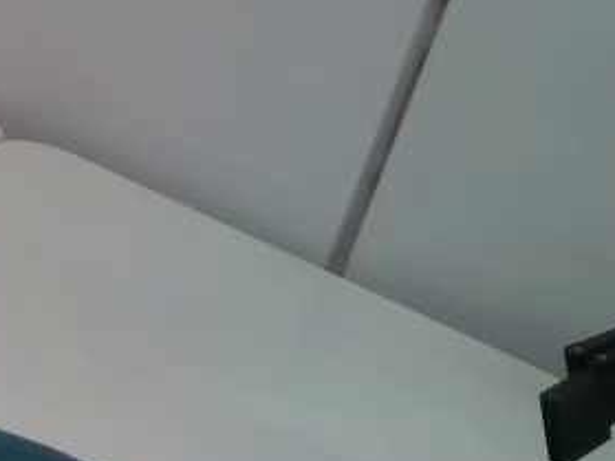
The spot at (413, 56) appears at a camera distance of 72.0 cm.
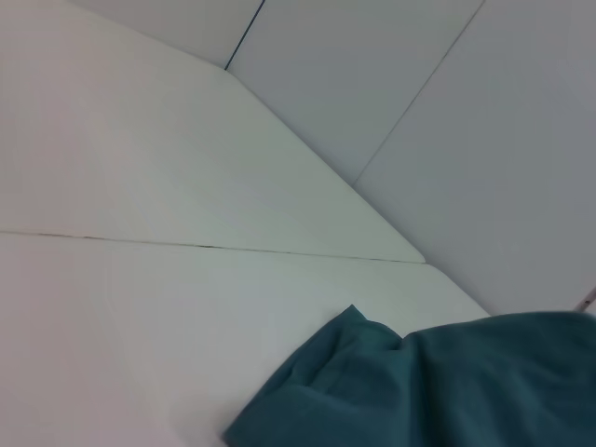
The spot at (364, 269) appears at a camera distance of 66.7 cm.
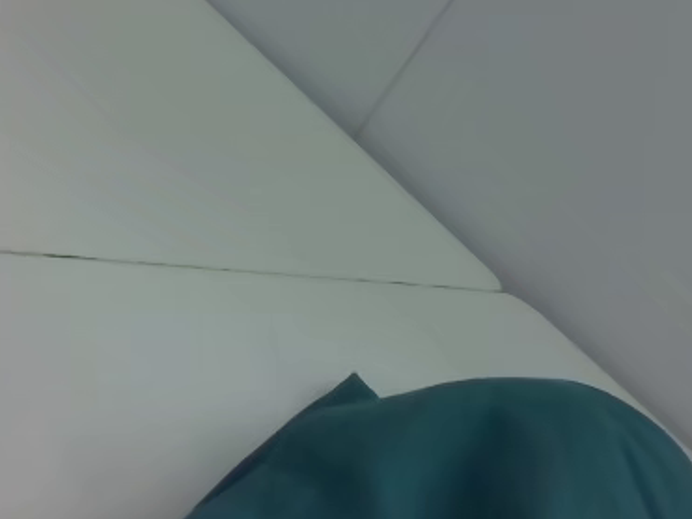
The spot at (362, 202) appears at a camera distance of 82.8 cm.
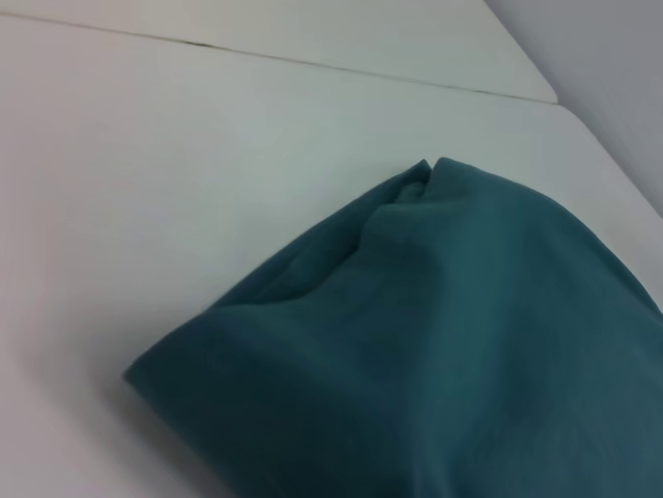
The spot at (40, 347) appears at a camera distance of 19.2 cm.
